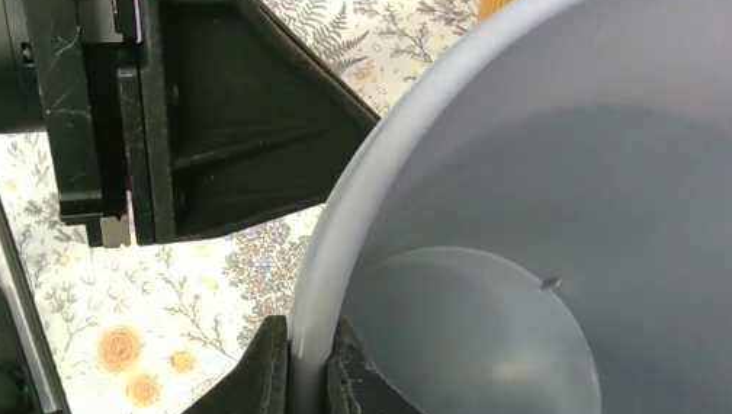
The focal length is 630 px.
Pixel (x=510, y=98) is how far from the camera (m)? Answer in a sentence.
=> Measured from the camera, pixel (x=510, y=98) is 0.170 m away.
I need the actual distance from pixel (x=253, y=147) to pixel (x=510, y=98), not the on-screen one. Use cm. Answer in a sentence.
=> The distance separating pixel (x=253, y=147) and pixel (x=510, y=98) is roughly 6.9 cm.
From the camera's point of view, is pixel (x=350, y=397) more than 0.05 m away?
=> Yep
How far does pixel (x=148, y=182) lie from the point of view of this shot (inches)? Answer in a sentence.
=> Along the camera's viewing axis, pixel (x=148, y=182) is 6.0 in out.
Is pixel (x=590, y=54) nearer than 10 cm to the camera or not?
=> Nope
